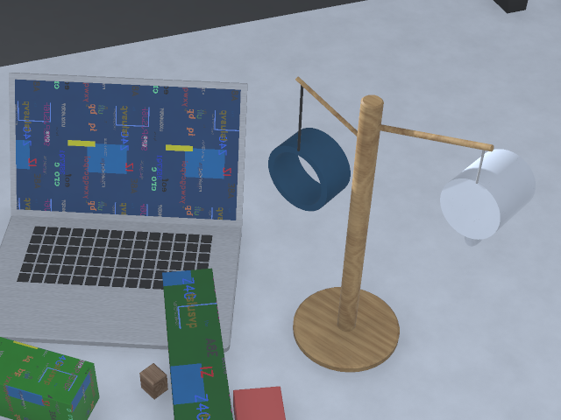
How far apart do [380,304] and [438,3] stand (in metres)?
0.835

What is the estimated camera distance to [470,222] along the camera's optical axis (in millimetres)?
1034

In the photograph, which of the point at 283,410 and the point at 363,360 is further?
the point at 363,360

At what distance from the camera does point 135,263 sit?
136.6 cm

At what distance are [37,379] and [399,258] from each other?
549mm

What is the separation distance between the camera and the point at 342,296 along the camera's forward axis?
1.246 metres

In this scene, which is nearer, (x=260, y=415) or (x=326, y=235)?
(x=260, y=415)

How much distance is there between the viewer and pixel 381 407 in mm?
1214

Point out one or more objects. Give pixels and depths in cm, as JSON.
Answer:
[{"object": "block", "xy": [153, 381], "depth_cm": 119.2}, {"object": "mug", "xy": [488, 195], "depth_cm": 100.2}, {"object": "box", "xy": [34, 383], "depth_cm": 113.7}]

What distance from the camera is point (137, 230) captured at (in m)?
1.417

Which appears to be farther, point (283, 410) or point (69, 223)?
point (69, 223)

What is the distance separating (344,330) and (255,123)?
480 mm

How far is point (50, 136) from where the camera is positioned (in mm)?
1405

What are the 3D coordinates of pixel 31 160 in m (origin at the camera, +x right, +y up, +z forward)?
(-0.367, 0.073, 1.413)

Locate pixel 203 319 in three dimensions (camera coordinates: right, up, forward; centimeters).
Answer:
(-8.7, -12.4, 108.6)

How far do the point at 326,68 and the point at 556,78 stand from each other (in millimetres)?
415

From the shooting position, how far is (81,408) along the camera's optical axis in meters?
1.158

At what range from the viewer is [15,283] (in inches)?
52.49
